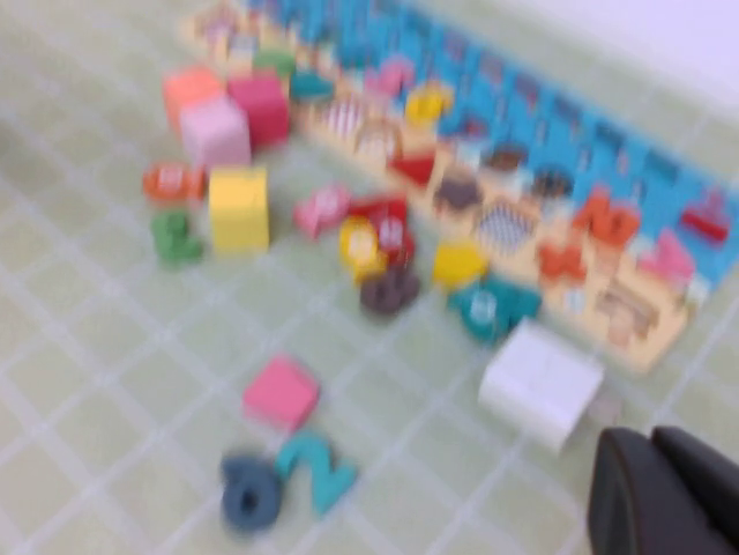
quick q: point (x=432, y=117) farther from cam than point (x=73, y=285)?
Yes

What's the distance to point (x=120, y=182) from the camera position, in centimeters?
48 centimetres

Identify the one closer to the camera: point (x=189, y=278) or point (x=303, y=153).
Point (x=189, y=278)

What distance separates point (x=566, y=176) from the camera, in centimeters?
50 centimetres

